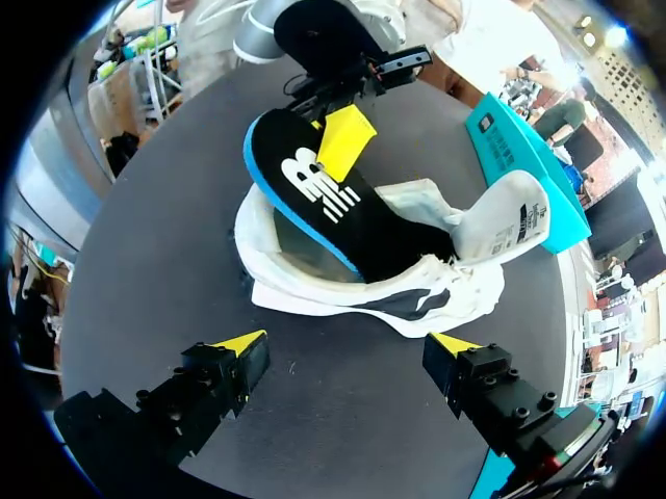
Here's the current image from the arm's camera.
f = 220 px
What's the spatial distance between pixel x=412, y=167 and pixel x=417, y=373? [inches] 11.6 in
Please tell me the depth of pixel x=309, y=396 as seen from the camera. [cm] 16.8 cm
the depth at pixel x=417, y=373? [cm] 20.3 cm
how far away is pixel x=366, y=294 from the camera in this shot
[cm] 12.9 cm
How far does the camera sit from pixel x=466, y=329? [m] 0.239 m
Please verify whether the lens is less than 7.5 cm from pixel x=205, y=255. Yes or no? No
